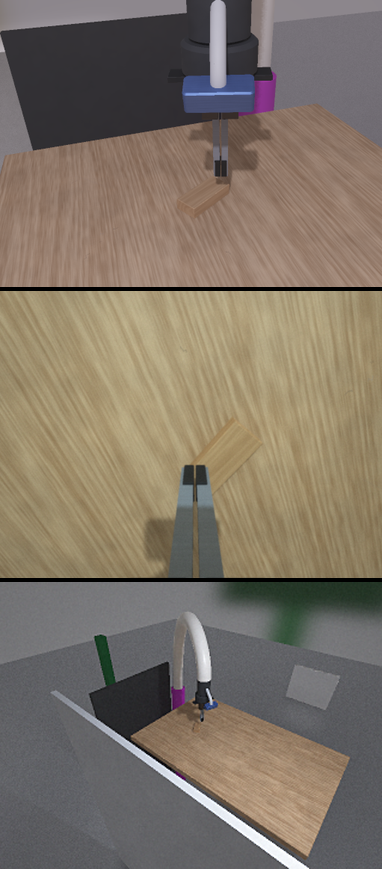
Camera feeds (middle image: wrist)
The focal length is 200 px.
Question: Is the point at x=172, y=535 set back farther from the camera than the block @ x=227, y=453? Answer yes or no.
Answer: yes

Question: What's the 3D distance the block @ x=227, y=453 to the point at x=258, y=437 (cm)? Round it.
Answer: Just about 3 cm.

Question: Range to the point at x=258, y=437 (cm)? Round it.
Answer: The point at x=258, y=437 sits about 18 cm away.

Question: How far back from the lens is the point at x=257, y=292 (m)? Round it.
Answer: Maybe 0.14 m.

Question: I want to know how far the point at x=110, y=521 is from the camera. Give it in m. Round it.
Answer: Approximately 0.21 m.

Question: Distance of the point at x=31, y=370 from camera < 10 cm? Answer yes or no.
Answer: no

